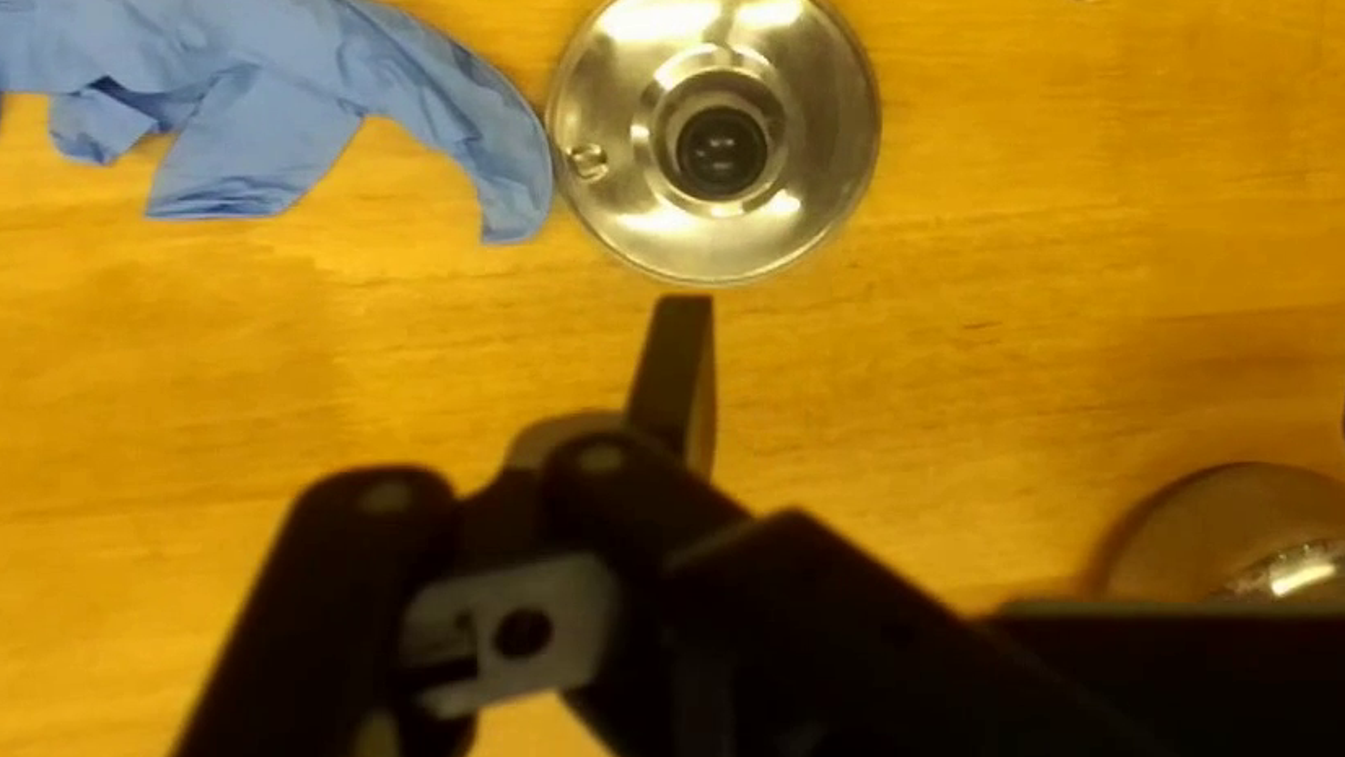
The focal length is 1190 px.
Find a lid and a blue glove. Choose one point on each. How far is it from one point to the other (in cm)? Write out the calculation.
Lid: pixel (710, 95), depth ≈ 32.6 cm
Blue glove: pixel (225, 54), depth ≈ 30.8 cm
Offset across the image ≈ 12.4 cm
Depth offset = 32.6 − 30.8 = 1.8 cm
Straight-line distance = √(offset across the image² + depth offset²) = √(12.4² + 1.8²) = 12.5 cm
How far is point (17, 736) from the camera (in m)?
0.369
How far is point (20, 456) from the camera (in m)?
0.343
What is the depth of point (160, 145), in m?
0.324
